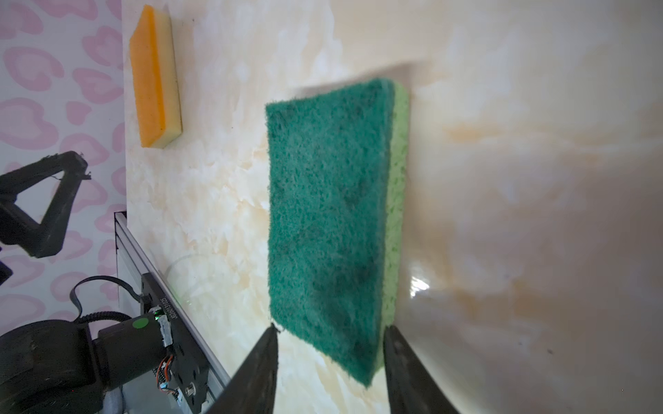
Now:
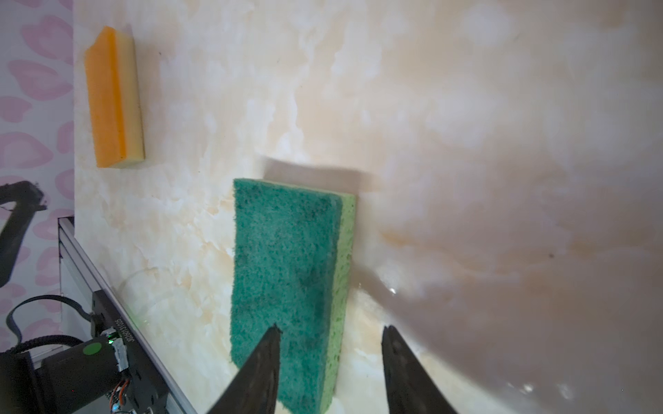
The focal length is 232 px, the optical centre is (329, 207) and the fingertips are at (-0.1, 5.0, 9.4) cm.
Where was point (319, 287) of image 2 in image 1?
[370, 198]
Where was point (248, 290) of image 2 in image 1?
[286, 229]
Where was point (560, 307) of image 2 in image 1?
out of view
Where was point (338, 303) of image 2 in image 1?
[393, 227]
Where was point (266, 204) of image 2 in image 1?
[302, 121]
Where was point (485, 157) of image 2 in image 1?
out of view
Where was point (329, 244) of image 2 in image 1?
[381, 141]
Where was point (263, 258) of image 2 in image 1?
[301, 187]
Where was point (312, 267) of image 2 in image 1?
[360, 177]
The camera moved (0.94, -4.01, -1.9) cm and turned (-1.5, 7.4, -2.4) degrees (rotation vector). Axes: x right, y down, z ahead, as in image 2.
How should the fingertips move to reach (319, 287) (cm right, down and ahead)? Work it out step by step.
Match in image 1: (370, 198)
Lens distortion: small
With the camera's turn undone = (370, 198) rotated by (1.5, -7.4, 2.4) degrees = (340, 193)
Disparity in y = 193 − 287 = -94 px
Pixels from centre = 193 − 207 = -14 px
Depth = (focal length × move down − pixels from centre × move ahead) ÷ disparity = (232 × (-4.01) − (-14) × (-1.9)) ÷ (-94) = (-930.32 − 26.6) ÷ (-94) = -956.92 ÷ (-94) = 10.2 cm
Right of the camera ≈ -0.5 cm
Down from the camera ≈ 3.3 cm
Offset = (right, down, depth) − fingertips = (-0.5, 3.3, 10.2) − (-0.1, 5.0, 9.4) = (-0.4, -1.7, 0.8) cm
Between the fingers? maybe
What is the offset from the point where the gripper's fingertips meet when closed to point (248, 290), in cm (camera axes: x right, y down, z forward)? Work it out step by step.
Match in image 1: (286, 229)
Lens distortion: small
With the camera's turn undone = (286, 229) rotated by (1.5, -7.4, 2.4) degrees = (253, 221)
Disparity in y = 221 − 290 = -69 px
Pixels from centre = 221 − 207 = 14 px
Depth = (focal length × move down − pixels from centre × move ahead) ÷ disparity = (232 × (-4.01) − 14 × (-1.9)) ÷ (-69) = (-930.32 − (-26.6)) ÷ (-69) = -903.72 ÷ (-69) = 13.1 cm
Right of the camera ≈ -4.6 cm
Down from the camera ≈ 4.4 cm
Offset = (right, down, depth) − fingertips = (-4.6, 4.4, 13.1) − (-0.1, 5.0, 9.4) = (-4.5, -0.6, 3.7) cm
Between the fingers? no
